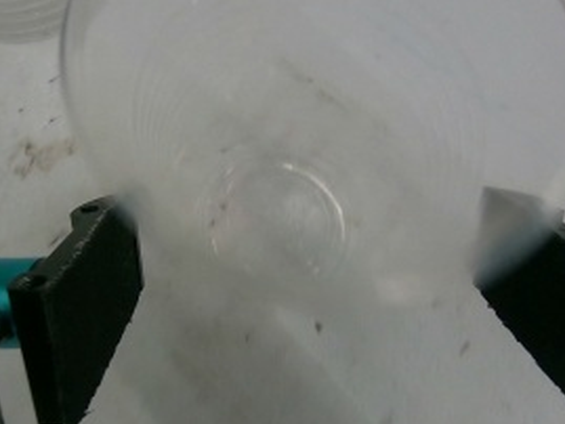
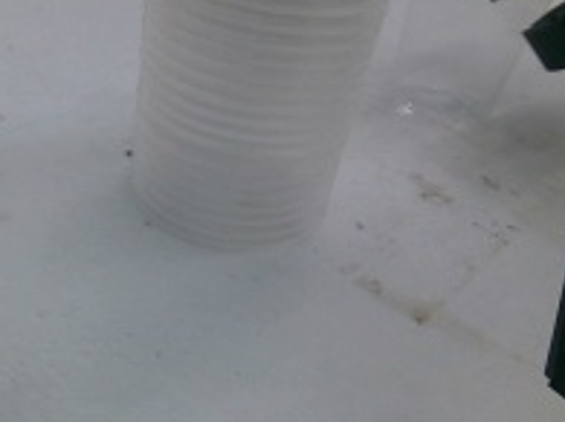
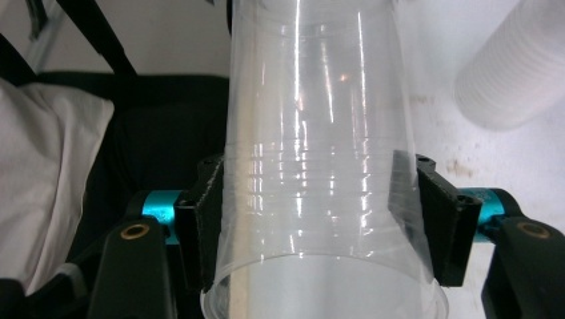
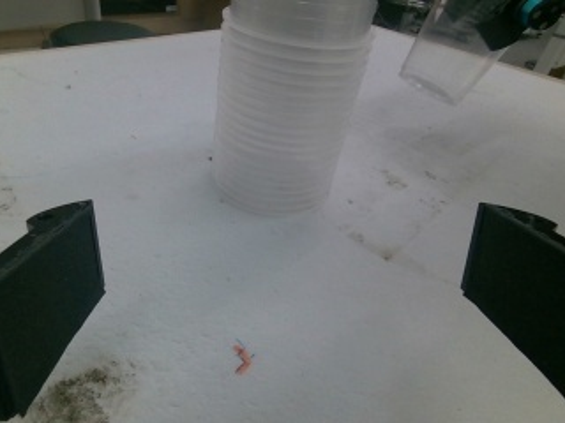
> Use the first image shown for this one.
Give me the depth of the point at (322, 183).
The point at (322, 183) appears at a camera distance of 14.5 cm.
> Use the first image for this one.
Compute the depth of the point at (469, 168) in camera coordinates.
Relative to the camera, the point at (469, 168) sits at a depth of 15.5 cm.
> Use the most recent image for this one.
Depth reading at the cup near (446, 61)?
The camera sees the cup near (446, 61) at a depth of 27.2 cm.
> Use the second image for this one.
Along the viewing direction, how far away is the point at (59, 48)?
In camera coordinates, the point at (59, 48) has a depth of 30.6 cm.
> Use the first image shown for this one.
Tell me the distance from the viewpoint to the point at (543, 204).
The range from the camera to the point at (543, 204) is 15.2 cm.
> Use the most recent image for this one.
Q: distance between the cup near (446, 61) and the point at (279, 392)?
The cup near (446, 61) and the point at (279, 392) are 24.5 cm apart.
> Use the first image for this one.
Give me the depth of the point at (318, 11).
The range from the camera to the point at (318, 11) is 17.0 cm.
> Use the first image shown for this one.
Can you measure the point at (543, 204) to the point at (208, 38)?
The estimated distance from the point at (208, 38) to the point at (543, 204) is 12.7 cm.
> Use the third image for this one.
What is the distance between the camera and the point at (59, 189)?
From where the picture was taken, the point at (59, 189) is about 33.5 cm away.
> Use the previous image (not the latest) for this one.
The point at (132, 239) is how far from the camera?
In camera coordinates, the point at (132, 239) has a depth of 6.0 cm.
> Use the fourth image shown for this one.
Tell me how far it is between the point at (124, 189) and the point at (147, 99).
The point at (124, 189) and the point at (147, 99) sit about 12.4 cm from each other.
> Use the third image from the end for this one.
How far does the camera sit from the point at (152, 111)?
Looking through the camera, the point at (152, 111) is about 19.1 cm away.
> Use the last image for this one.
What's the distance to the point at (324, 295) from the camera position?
The distance from the camera to the point at (324, 295) is 16.6 cm.
